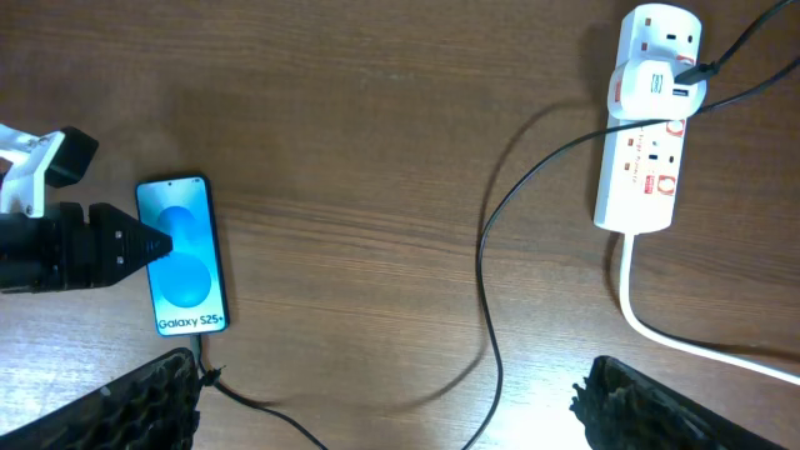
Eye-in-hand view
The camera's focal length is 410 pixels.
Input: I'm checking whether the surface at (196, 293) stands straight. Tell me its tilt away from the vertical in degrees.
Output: approximately 88 degrees
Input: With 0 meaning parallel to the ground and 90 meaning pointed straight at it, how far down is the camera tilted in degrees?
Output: approximately 87 degrees
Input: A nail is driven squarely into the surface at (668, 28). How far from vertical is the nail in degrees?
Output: approximately 3 degrees
